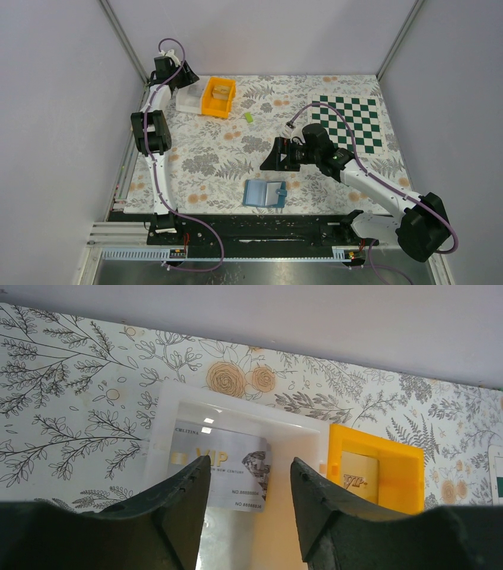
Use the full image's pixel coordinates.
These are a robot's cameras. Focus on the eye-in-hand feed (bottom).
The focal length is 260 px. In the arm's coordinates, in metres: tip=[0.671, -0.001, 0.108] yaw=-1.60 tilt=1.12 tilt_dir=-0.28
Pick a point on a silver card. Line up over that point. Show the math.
Silver card: at (231, 457)
Spot straight below the gripper: (206, 467)
Error right in the picture ≈ 0.015 m
Error up in the picture ≈ 0.008 m
Picture right, in the arm's axes = (cos(yaw), sin(yaw)) = (cos(-1.60), sin(-1.60)) = (-0.029, -1.000)
Picture up, in the arm's axes = (-sin(yaw), cos(yaw)) = (1.000, -0.029)
Move = error right * picture right + error up * picture up = 0.015 * (-0.029, -1.000) + 0.008 * (1.000, -0.029) = (0.008, -0.015) m
Goal = tip + move = (0.671, -0.001) + (0.008, -0.015) = (0.679, -0.016) m
Length of the move = sqrt(0.008^2 + (-0.015)^2) = 0.017 m
Lined up before moving (within 0.02 m)? 0.017 < 0.02, so yes
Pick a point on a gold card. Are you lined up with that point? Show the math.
Gold card: at (360, 475)
Spot straight below the gripper: (206, 467)
Error right in the picture ≈ 0.141 m
Error up in the picture ≈ -0.005 m
Picture right, in the arm's axes = (cos(yaw), sin(yaw)) = (cos(-1.60), sin(-1.60)) = (-0.029, -1.000)
Picture up, in the arm's axes = (-sin(yaw), cos(yaw)) = (1.000, -0.029)
Move = error right * picture right + error up * picture up = 0.141 * (-0.029, -1.000) + (-0.005) * (1.000, -0.029) = (-0.009, -0.141) m
Goal = tip + move = (0.671, -0.001) + (-0.009, -0.141) = (0.662, -0.142) m
Length of the move = sqrt((-0.009)^2 + (-0.141)^2) = 0.141 m
Lined up (within 0.02 m)? 0.141 >= 0.02, so no
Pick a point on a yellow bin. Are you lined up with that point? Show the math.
Yellow bin: at (404, 475)
Spot straight below the gripper: (206, 467)
Error right in the picture ≈ 0.173 m
Error up in the picture ≈ -0.005 m
Picture right, in the arm's axes = (cos(yaw), sin(yaw)) = (cos(-1.60), sin(-1.60)) = (-0.029, -1.000)
Picture up, in the arm's axes = (-sin(yaw), cos(yaw)) = (1.000, -0.029)
Move = error right * picture right + error up * picture up = 0.173 * (-0.029, -1.000) + (-0.005) * (1.000, -0.029) = (-0.010, -0.173) m
Goal = tip + move = (0.671, -0.001) + (-0.010, -0.173) = (0.661, -0.174) m
Length of the move = sqrt((-0.010)^2 + (-0.173)^2) = 0.173 m
Lined up (within 0.02 m)? 0.173 >= 0.02, so no
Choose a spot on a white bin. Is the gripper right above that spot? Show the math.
White bin: at (177, 398)
Spot straight below the gripper: (206, 467)
Error right in the picture ≈ -0.042 m
Error up in the picture ≈ 0.034 m
Picture right, in the arm's axes = (cos(yaw), sin(yaw)) = (cos(-1.60), sin(-1.60)) = (-0.029, -1.000)
Picture up, in the arm's axes = (-sin(yaw), cos(yaw)) = (1.000, -0.029)
Move = error right * picture right + error up * picture up = -0.042 * (-0.029, -1.000) + 0.034 * (1.000, -0.029) = (0.035, 0.041) m
Goal = tip + move = (0.671, -0.001) + (0.035, 0.041) = (0.706, 0.040) m
Length of the move = sqrt(0.035^2 + 0.041^2) = 0.054 m
Lined up (within 0.02 m)? 0.054 >= 0.02, so no
